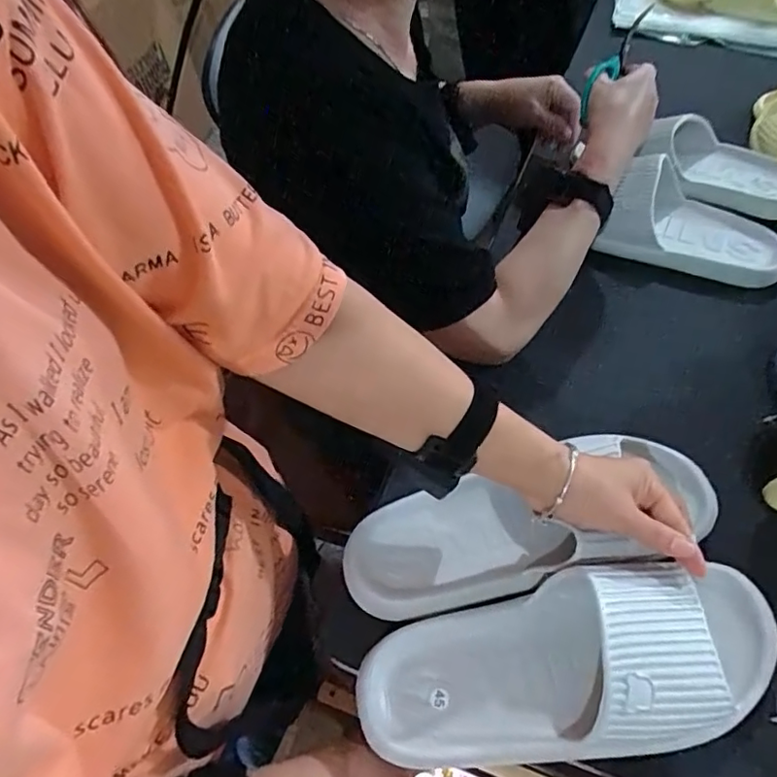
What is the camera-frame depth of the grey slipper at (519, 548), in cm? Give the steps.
Edge pixels: (342, 570), (708, 477)
Actual size across the view ~ 29.4 cm
Size in the image = sqrt((708 - 342)**2 + (570 - 477)**2) = 378 px
Focal length ~ 570 px
Distance from the camera = focal length * actual size / size in the image = 570 * 29.4 / 378 = 44.3 cm
